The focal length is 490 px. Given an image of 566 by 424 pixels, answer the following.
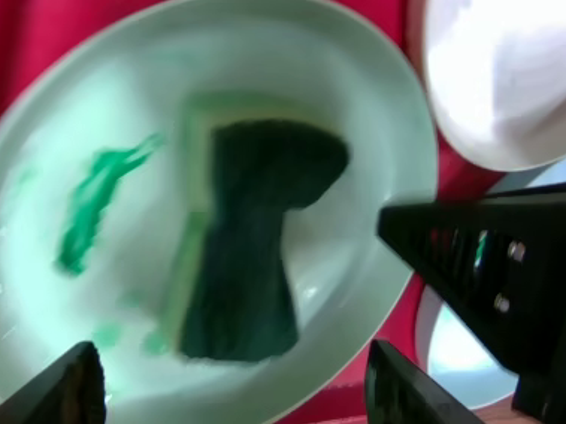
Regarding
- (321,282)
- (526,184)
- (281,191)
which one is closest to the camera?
(281,191)

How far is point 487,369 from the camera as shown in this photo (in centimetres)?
33.4

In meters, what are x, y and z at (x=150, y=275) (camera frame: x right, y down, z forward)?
(-0.051, 0.024, 0.184)

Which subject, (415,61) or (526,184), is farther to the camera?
(526,184)

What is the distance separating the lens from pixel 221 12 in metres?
0.149

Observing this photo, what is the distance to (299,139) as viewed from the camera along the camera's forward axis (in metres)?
0.168

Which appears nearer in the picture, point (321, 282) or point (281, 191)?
point (281, 191)

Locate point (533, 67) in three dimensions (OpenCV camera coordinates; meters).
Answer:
(0.118, -0.068, 0.237)

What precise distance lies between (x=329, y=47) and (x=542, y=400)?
0.454ft

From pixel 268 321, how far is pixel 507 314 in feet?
0.287

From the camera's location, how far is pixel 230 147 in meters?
0.159

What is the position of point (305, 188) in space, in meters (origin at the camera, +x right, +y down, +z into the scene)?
(0.007, -0.008, 0.174)

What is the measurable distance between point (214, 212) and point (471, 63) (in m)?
0.132

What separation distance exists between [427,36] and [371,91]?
0.099ft

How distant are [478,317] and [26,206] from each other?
16.8 cm

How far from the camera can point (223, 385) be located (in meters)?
0.224

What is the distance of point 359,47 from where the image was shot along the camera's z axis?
174 millimetres

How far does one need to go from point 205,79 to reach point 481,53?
0.127 meters

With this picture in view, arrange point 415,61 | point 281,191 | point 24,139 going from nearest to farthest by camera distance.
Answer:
point 24,139 → point 281,191 → point 415,61

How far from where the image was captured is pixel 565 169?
26.5cm

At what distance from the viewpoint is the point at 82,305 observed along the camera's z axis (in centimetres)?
17.4

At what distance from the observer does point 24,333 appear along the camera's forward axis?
163 mm
